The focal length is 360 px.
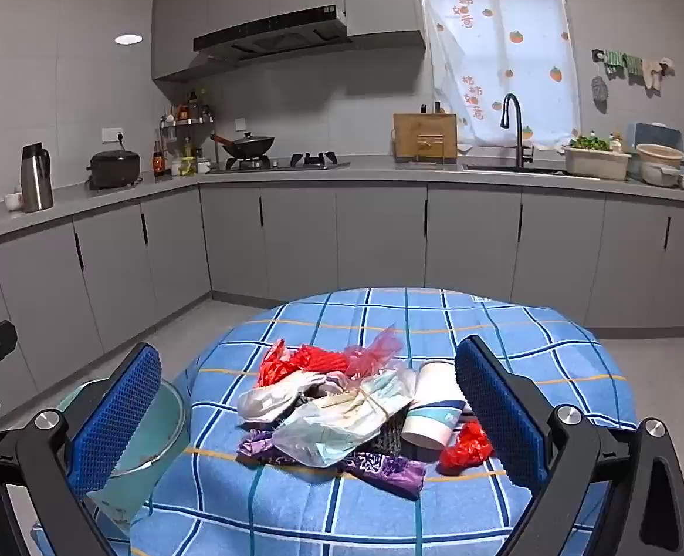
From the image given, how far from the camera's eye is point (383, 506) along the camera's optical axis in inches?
11.42

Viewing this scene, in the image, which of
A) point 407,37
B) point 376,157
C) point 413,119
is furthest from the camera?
point 376,157

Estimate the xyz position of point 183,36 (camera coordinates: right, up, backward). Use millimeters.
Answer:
(-995, 1550, -1793)

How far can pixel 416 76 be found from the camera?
184.0cm

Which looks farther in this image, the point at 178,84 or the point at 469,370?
the point at 178,84

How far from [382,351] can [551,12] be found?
7.698 feet

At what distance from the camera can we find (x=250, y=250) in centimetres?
192.9

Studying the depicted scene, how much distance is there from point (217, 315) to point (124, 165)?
0.98 metres

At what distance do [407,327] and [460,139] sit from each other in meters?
1.66

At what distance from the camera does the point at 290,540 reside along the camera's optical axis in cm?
26.1

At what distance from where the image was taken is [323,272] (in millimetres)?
1832

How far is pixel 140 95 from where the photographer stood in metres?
1.92

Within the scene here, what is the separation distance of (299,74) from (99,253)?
1.61 meters

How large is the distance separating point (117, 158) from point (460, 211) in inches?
66.50

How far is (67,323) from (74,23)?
1.71m

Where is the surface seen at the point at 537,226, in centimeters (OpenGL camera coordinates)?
(87.1, 20.4, -142.7)

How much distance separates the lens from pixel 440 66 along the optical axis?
70.61 inches

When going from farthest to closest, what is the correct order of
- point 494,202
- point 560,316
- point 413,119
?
point 413,119 → point 494,202 → point 560,316

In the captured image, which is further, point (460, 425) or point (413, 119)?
point (413, 119)

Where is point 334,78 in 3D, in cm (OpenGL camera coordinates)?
(-2.3, 121.5, -198.5)

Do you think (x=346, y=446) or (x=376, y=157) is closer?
(x=346, y=446)

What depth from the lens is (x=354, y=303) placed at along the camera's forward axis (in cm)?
71.6

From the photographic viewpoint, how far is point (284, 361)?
1.563ft
